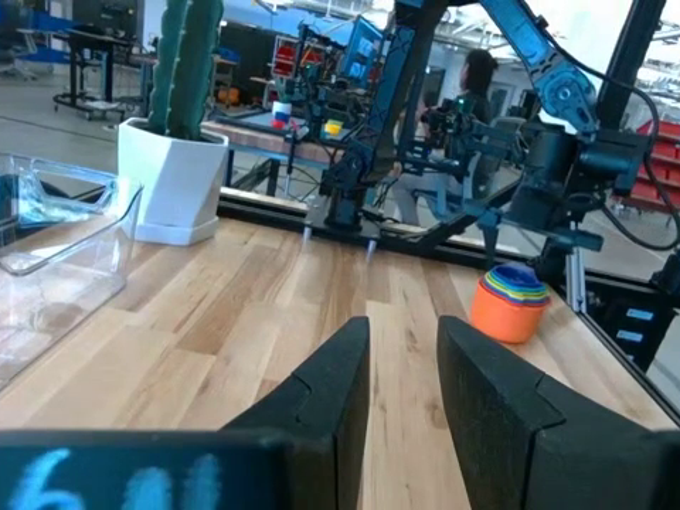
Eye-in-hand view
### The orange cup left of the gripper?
no

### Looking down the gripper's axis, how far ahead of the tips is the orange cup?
approximately 37.7 centimeters

